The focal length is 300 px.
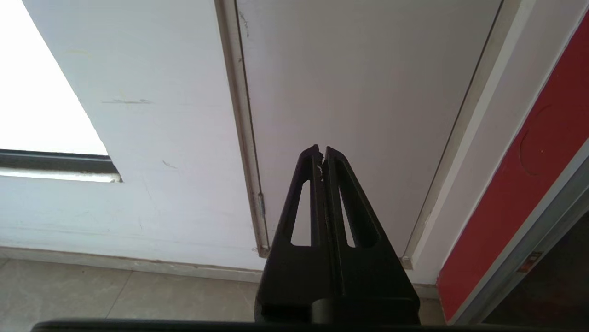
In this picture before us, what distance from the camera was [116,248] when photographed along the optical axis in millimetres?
1216

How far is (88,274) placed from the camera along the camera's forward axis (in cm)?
126.9

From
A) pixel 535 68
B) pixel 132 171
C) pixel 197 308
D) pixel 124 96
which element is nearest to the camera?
pixel 535 68

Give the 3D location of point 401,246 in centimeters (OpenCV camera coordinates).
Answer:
(37.4, 27.4, 104.9)

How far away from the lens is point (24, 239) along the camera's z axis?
4.124 feet

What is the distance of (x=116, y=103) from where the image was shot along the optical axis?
0.748 metres

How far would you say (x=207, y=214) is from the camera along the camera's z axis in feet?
3.274

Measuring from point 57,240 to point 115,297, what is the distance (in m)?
0.339

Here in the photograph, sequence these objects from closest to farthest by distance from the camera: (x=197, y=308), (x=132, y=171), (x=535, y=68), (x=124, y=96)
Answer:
1. (x=535, y=68)
2. (x=124, y=96)
3. (x=132, y=171)
4. (x=197, y=308)

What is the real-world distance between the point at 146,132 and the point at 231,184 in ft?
0.885

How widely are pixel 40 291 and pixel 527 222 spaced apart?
66.38 inches

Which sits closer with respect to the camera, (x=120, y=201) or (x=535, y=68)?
(x=535, y=68)

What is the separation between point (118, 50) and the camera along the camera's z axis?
656 millimetres

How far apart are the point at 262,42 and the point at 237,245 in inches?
28.78

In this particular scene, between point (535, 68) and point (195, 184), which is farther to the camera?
point (195, 184)

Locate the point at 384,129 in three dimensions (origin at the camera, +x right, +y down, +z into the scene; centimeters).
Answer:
(22.3, -9.5, 75.1)

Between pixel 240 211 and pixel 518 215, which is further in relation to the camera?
pixel 240 211

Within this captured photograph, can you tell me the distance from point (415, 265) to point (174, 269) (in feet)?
3.099

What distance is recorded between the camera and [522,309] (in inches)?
32.89

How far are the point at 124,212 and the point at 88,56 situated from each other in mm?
562

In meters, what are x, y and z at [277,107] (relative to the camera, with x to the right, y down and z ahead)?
(-0.043, -0.149, 0.744)

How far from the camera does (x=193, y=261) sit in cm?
120.6

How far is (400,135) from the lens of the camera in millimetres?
756
